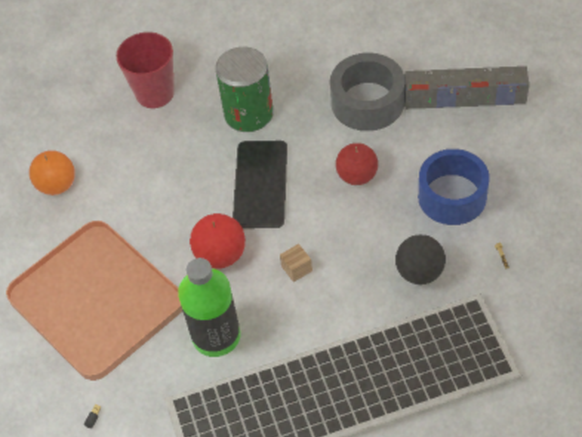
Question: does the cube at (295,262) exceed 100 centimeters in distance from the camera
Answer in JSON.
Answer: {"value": true}

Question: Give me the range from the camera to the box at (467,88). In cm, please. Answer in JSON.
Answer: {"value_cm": 165}

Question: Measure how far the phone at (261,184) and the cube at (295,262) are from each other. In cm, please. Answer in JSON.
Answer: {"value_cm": 16}

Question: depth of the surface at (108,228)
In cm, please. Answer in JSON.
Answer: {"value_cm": 160}

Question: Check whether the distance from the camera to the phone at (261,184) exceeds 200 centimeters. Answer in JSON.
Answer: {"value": false}

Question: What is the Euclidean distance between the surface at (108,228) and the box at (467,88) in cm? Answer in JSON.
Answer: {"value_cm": 55}

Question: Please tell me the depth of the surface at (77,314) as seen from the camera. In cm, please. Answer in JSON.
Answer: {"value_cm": 153}

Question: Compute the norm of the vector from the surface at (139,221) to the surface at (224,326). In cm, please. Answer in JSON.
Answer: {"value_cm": 26}

